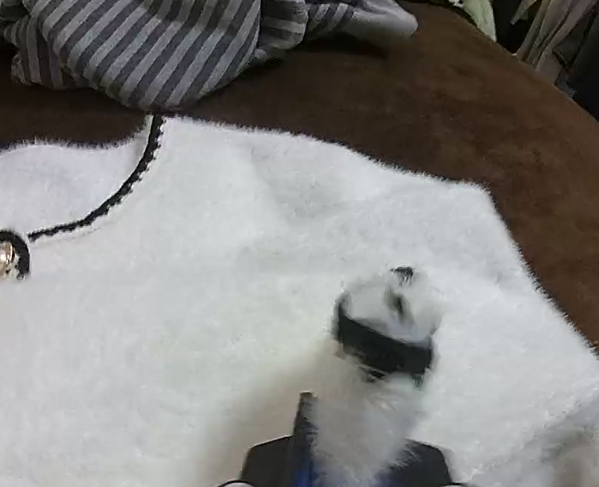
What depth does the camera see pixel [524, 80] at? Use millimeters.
Roughly 555 millimeters
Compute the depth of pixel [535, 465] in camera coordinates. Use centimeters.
Roughly 14.9 centimeters
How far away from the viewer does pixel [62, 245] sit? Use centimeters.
Roughly 20.4 centimeters
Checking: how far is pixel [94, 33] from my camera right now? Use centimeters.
Roughly 30.3 centimeters
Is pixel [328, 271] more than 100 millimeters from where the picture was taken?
Yes
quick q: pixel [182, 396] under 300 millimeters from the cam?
Yes
